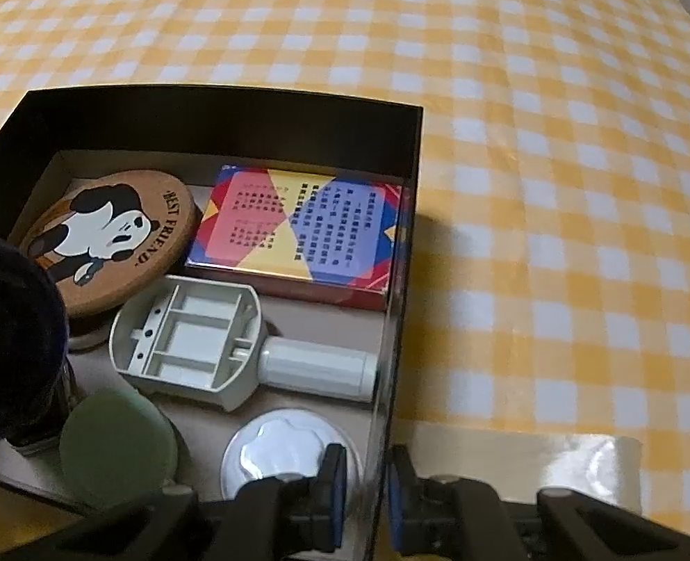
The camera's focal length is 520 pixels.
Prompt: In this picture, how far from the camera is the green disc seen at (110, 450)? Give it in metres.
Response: ~0.180 metres

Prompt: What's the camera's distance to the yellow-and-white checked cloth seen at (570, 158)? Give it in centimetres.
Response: ~28.3 centimetres

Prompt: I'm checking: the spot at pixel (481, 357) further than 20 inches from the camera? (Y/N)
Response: N

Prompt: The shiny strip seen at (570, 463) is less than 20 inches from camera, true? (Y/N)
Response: Y

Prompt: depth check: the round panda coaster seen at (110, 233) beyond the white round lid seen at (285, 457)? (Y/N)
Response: Y

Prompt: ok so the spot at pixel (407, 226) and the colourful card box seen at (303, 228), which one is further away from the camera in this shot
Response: the colourful card box seen at (303, 228)

